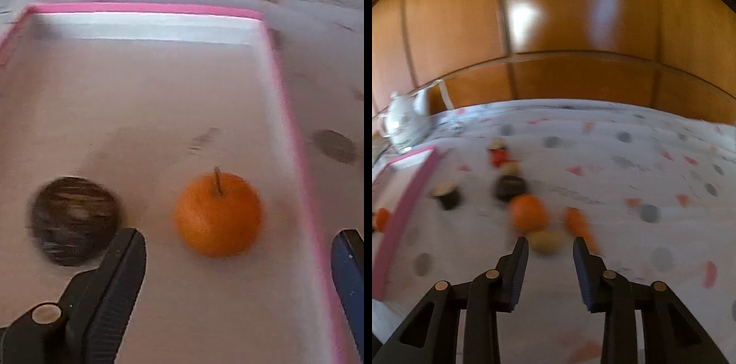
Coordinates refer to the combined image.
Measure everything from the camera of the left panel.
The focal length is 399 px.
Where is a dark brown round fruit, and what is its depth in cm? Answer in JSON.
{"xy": [75, 221], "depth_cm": 16.0}
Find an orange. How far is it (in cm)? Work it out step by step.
Position in the image: (218, 214)
Edge pixels: (187, 185), (250, 248)
Apparent span = sqrt((250 - 187)**2 + (248 - 185)**2) = 89 px
Actual span ~ 3.9 cm
Depth = focal length * actual span / apparent span = 399 * 3.9 / 89 = 17.5 cm
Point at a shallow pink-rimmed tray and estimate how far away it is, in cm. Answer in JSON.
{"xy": [219, 111], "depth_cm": 25.4}
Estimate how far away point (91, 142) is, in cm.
22.1
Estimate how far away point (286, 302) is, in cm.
17.1
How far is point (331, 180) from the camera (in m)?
0.229
